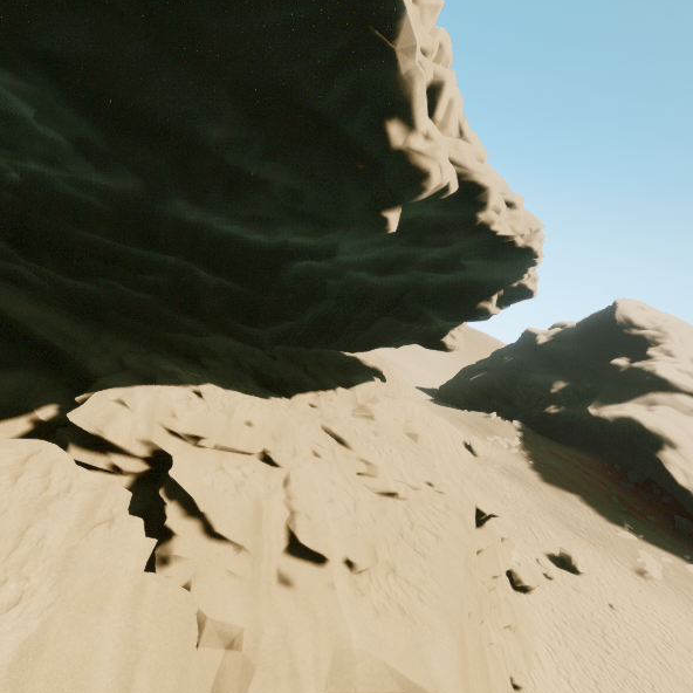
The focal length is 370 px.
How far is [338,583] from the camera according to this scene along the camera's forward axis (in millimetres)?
6506

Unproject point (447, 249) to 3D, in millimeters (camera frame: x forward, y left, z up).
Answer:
(11836, -3224, 3052)

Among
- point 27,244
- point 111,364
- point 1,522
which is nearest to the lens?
point 1,522

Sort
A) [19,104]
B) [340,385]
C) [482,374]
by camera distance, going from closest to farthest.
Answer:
[19,104]
[340,385]
[482,374]

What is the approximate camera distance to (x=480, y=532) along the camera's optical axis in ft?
41.0

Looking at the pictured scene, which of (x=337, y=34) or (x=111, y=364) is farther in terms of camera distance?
(x=111, y=364)

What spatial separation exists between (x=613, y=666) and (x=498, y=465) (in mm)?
17930

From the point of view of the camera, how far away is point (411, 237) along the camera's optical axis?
35.0 ft

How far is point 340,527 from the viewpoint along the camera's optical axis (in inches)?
289

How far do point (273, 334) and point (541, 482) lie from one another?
2729 centimetres

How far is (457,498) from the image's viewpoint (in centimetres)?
1144

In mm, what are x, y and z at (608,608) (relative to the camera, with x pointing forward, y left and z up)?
(17647, -12686, -12682)

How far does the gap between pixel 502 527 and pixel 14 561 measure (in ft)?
47.4

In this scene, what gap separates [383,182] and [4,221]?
840 centimetres

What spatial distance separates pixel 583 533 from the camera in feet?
80.2

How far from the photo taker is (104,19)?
14.0ft

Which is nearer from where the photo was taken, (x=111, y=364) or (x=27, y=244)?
(x=27, y=244)

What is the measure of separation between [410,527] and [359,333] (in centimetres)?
994

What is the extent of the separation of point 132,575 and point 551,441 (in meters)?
42.8

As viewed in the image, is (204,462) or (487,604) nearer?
(204,462)

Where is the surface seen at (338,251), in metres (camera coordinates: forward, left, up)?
(10.41, 0.20, 2.63)

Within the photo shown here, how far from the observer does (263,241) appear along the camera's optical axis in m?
9.70

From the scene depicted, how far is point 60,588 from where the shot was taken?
3.08 metres
